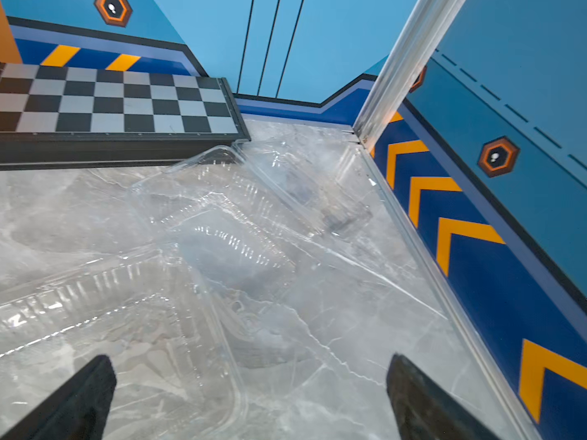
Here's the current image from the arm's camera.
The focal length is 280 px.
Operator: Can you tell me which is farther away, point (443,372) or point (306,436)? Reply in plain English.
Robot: Point (443,372), it's more distant.
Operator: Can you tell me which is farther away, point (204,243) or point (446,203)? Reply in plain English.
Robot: Point (446,203), it's more distant.
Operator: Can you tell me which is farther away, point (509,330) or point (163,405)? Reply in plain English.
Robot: Point (509,330), it's more distant.
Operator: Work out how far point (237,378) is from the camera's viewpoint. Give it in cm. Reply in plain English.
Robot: Its depth is about 23.3 cm.
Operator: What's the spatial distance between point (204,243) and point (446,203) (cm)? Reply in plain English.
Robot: Roughly 36.3 cm in a straight line.
